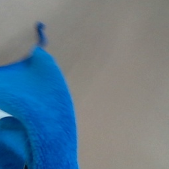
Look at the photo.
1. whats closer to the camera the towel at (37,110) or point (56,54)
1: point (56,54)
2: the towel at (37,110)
2
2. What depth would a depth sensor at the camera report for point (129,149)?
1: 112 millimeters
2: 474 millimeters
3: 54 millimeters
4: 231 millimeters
2
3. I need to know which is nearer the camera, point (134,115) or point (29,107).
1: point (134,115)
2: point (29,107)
2
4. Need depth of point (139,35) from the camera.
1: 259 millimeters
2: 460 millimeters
2
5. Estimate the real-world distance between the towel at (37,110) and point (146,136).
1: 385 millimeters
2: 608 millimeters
1
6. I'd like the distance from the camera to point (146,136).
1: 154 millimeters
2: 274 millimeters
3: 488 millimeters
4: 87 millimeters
3
